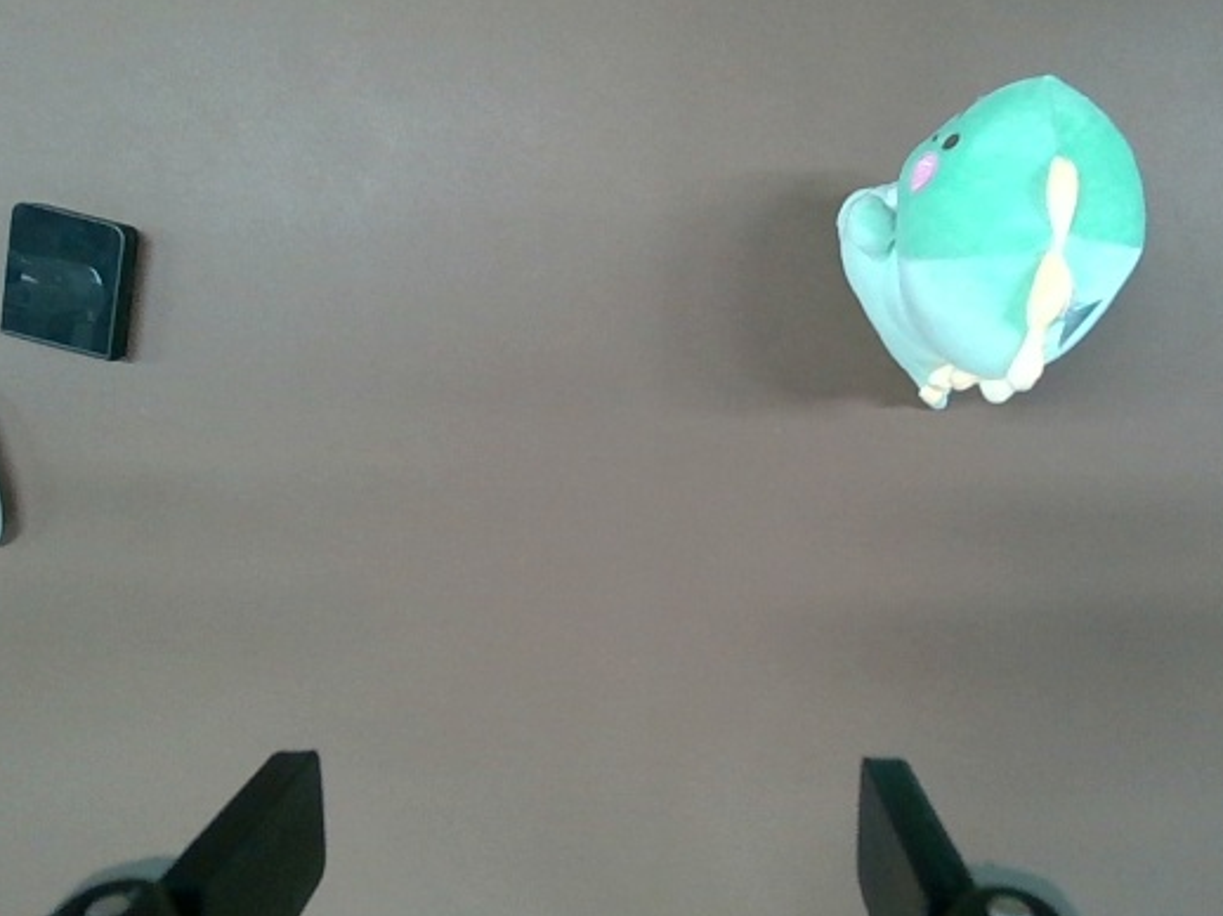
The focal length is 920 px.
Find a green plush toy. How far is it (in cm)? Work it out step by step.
Position in the image: (992, 256)
Edges: (925, 141), (1078, 339)
Apparent size = √((1078 − 925)² + (339 − 141)²) = 250 px
Real size ≈ 10.8 cm
Depth = focal length × real size ÷ apparent size = 920 × 10.8 ÷ 250 = 39.7 cm
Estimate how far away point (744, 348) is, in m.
0.557
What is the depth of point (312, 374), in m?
0.574
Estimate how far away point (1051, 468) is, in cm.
55.8
